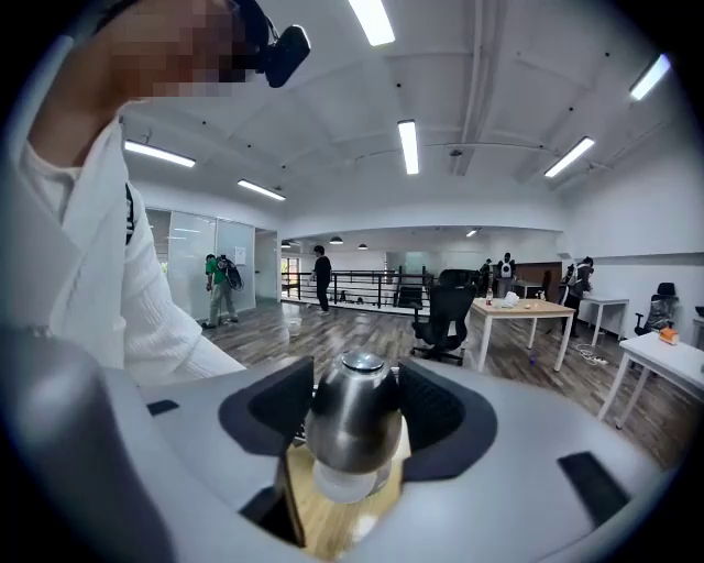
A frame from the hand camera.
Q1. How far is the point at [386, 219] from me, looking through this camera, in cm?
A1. 393 cm.

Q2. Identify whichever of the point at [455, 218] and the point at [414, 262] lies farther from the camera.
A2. The point at [414, 262].

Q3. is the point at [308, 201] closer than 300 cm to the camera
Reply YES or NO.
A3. NO.

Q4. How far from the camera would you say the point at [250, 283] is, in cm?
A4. 422 cm.

